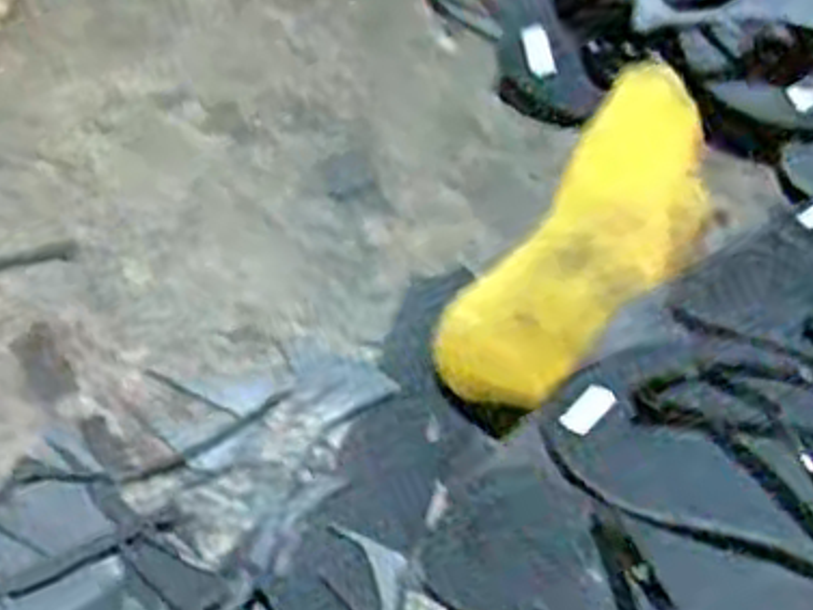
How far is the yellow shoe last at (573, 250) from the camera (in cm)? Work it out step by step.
Endpoints: (692, 97), (461, 402)
Physical size ≈ 21.0 cm
Size in the image = √((692 − 461)² + (402 − 97)²) = 383 px
Focal length ≈ 1300 px
Distance from the camera = focal length × physical size ÷ size in the image = 1300 × 21.0 ÷ 383 = 71.3 cm
